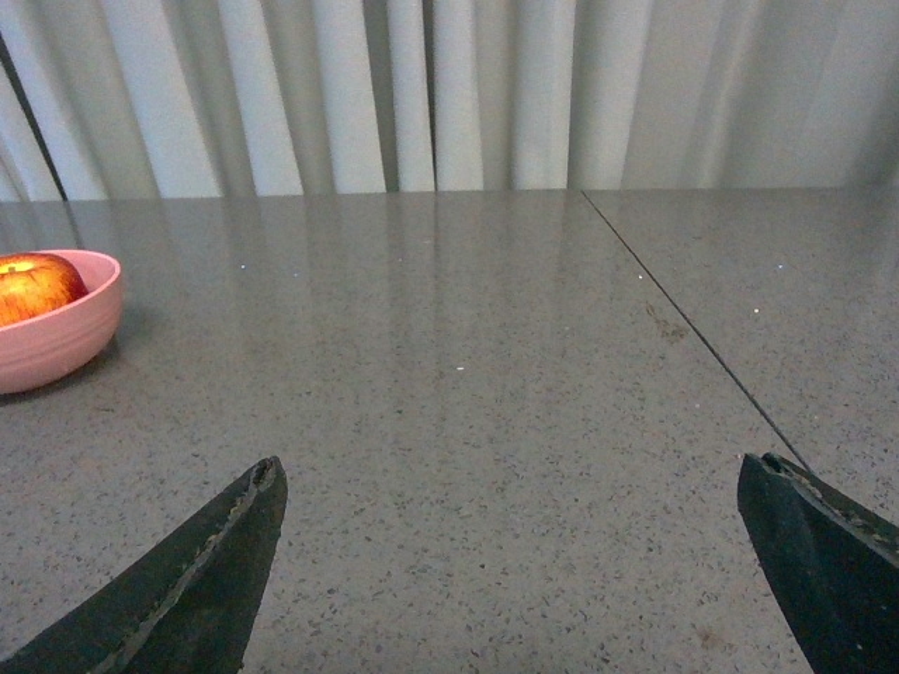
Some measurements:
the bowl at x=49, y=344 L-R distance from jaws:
left 235 mm
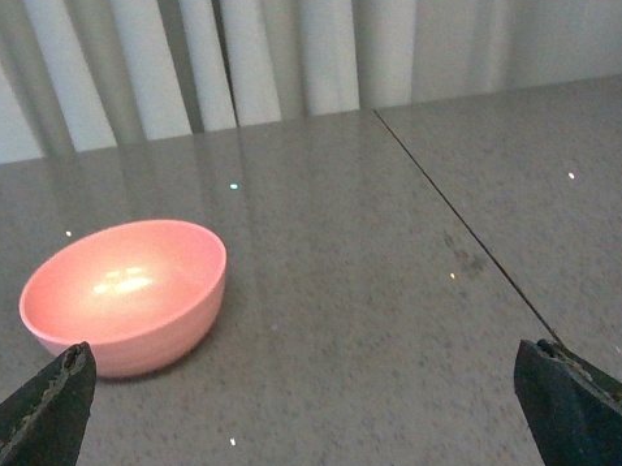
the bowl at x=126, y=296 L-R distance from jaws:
left 100 mm
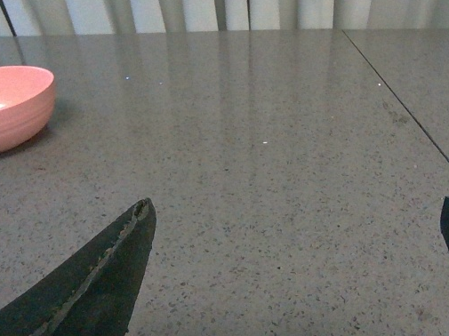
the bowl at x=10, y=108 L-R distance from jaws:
left 227 mm
